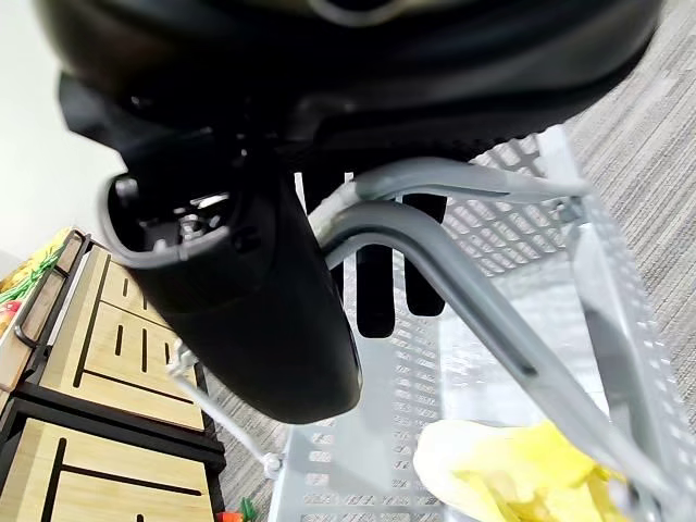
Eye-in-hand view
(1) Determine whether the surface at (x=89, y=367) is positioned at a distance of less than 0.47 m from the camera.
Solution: No
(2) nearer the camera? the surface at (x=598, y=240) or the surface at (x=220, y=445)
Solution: The surface at (x=598, y=240)
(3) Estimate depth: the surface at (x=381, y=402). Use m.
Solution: Approximately 0.314 m
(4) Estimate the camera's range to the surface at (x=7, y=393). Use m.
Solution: Approximately 0.743 m
